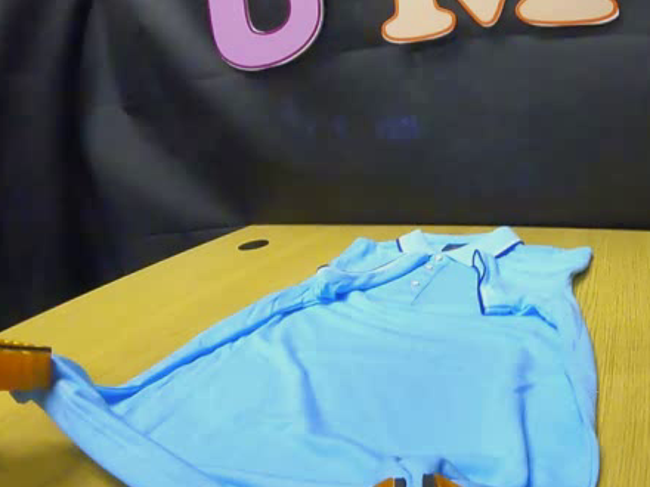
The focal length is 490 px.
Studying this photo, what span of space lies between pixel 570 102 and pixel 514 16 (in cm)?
17.1

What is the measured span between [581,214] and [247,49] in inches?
25.90

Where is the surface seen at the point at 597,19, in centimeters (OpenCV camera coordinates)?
(36.8, -38.2, 52.8)

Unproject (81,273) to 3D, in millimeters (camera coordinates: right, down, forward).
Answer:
(-568, 65, 993)

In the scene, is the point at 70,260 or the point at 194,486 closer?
the point at 194,486

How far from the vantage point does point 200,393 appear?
355 mm

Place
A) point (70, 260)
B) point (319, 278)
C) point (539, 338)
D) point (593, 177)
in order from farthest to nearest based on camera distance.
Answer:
point (70, 260) > point (593, 177) > point (319, 278) > point (539, 338)

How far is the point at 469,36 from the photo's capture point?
2.066 feet

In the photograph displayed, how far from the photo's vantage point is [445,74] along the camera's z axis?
667 millimetres

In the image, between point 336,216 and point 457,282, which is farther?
point 336,216

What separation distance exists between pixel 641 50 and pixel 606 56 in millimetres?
56

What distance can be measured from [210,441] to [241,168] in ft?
2.28

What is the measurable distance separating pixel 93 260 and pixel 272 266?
59.6 centimetres

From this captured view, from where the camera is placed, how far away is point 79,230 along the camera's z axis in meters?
0.99

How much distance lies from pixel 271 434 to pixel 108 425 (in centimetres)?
10.8

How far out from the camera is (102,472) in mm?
262

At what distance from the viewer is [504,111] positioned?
642 mm

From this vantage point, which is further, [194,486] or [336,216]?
[336,216]

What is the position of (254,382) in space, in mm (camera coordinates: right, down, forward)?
(-58, 123, 357)

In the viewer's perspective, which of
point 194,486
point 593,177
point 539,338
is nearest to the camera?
point 194,486

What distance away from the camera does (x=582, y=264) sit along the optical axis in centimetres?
46.1

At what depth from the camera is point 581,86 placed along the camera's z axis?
0.57 m

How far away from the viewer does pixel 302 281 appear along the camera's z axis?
1.935 feet
